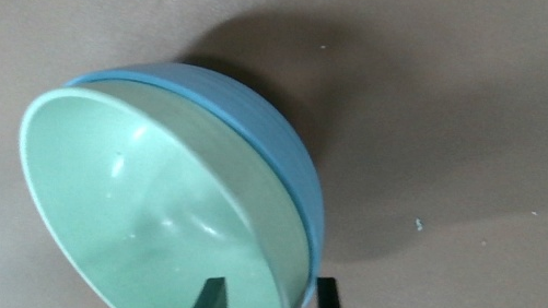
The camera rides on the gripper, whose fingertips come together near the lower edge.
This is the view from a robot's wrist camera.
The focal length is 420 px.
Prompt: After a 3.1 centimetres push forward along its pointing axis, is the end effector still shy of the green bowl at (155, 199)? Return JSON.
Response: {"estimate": true}

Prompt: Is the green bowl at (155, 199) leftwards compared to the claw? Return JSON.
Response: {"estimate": true}

